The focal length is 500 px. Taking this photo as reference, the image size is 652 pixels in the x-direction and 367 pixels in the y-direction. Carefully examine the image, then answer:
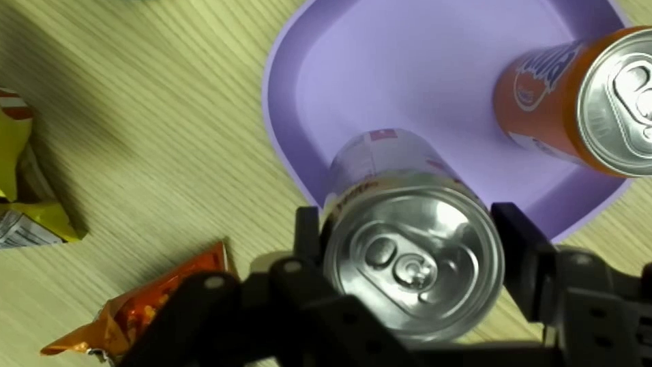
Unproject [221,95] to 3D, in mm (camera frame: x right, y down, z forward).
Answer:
(-64, -54, 303)

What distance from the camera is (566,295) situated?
4.12 inches

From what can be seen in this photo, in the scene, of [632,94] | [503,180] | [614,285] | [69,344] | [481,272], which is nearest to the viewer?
[614,285]

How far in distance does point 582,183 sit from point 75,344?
297mm

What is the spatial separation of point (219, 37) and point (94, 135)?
102mm

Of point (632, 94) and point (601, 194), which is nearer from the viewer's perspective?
point (632, 94)

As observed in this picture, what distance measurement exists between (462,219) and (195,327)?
0.086 metres

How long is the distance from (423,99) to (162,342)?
232 millimetres

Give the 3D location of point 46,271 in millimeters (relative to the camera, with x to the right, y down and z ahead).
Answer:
(-188, 59, 331)

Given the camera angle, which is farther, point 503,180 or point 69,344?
point 503,180

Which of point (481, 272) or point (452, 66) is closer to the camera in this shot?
point (481, 272)

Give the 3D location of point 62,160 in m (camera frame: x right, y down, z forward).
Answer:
(-0.169, -0.015, 0.317)

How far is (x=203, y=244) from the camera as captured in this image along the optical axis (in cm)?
32.1

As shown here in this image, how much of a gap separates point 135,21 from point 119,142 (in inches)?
2.95

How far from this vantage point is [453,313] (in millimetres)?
155

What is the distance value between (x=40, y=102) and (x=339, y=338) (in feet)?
0.971

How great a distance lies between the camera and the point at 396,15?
0.943 feet

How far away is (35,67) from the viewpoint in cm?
30.7

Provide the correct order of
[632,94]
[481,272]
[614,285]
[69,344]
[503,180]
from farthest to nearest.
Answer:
[503,180] → [69,344] → [632,94] → [481,272] → [614,285]

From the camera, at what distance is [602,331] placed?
9.4cm

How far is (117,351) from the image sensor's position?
0.268m

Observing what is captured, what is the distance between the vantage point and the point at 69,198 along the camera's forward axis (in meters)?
0.320

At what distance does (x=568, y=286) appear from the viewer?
11.3 centimetres
